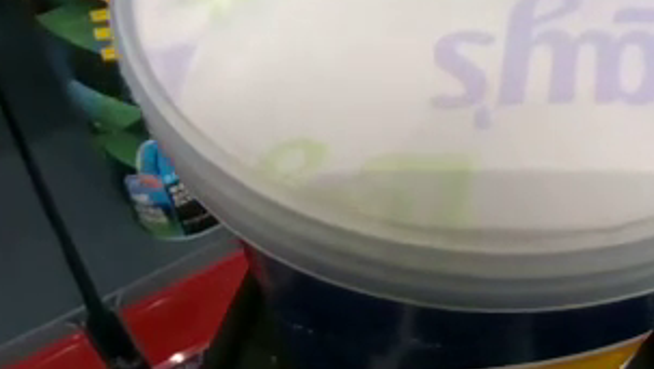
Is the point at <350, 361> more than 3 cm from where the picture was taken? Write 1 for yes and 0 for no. 1
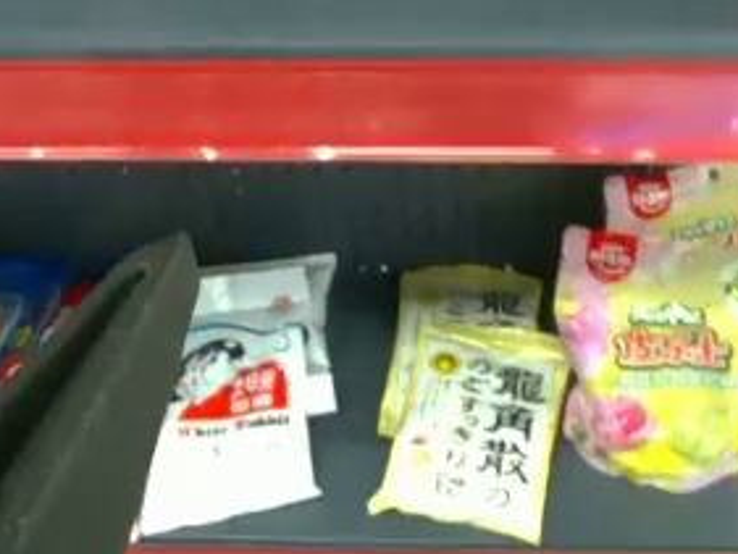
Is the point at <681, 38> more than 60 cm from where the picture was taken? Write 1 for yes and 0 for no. 0
